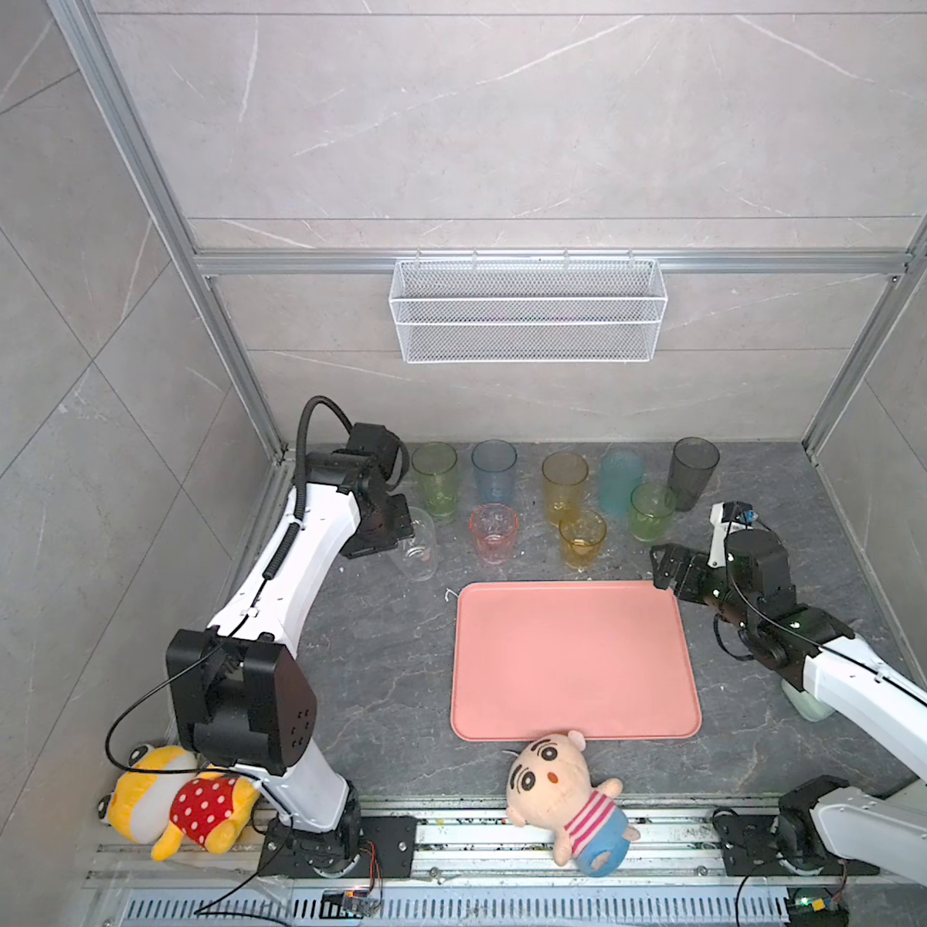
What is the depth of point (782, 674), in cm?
61.0
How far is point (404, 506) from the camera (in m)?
0.78
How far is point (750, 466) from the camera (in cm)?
120.2
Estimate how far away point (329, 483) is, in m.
0.58
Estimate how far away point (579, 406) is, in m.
1.20
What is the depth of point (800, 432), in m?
1.28
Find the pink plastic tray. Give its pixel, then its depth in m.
(603, 660), 0.905 m
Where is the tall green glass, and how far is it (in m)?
(440, 490), 1.067 m
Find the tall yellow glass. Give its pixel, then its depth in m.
(565, 481), 0.989 m
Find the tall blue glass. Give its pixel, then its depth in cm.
(494, 460), 102.3 cm
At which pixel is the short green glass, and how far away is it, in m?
(653, 503), 1.069 m
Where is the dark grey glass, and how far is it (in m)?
(692, 466), 1.020 m
